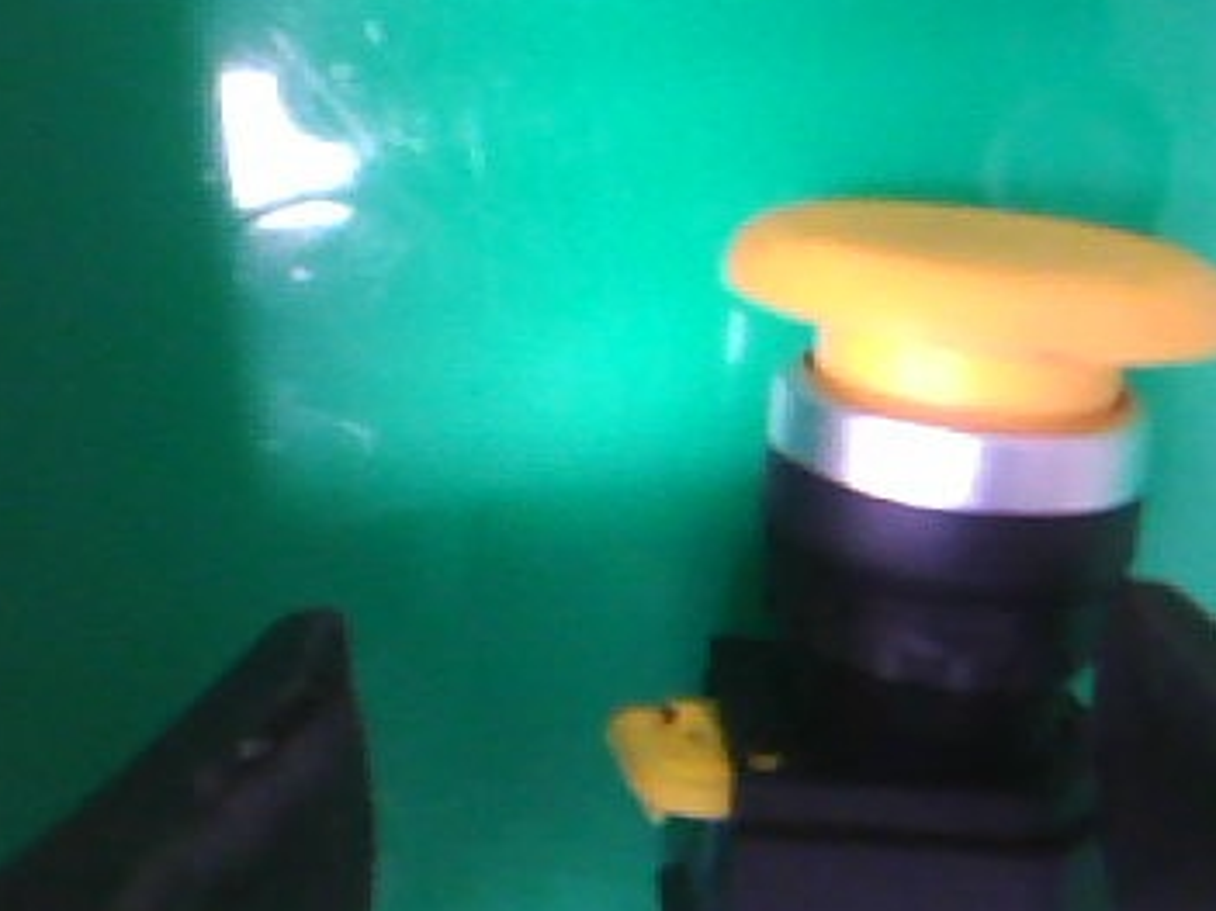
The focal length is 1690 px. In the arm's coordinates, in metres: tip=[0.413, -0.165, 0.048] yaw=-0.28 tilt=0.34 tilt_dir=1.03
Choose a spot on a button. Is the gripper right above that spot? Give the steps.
Button: pixel (968, 514)
Spot straight below the gripper: (743, 732)
Offset right in the picture ≈ 0.015 m
Offset up in the picture ≈ 0.015 m
Picture right, in the arm's axes = (cos(yaw), sin(yaw)) = (cos(-0.28), sin(-0.28)) = (0.961, -0.276)
Picture up, in the arm's axes = (-sin(yaw), cos(yaw)) = (0.276, 0.961)
Move = offset right * picture right + offset up * picture up = 0.015 * (0.961, -0.276) + 0.015 * (0.276, 0.961) = (0.019, 0.010) m
Target = tip + move = (0.413, -0.165) + (0.019, 0.010) = (0.432, -0.155) m
Length of the move = sqrt(0.019^2 + 0.010^2) = 0.021 m
Lined up (within 0.02 m)? 0.021 >= 0.02, so no
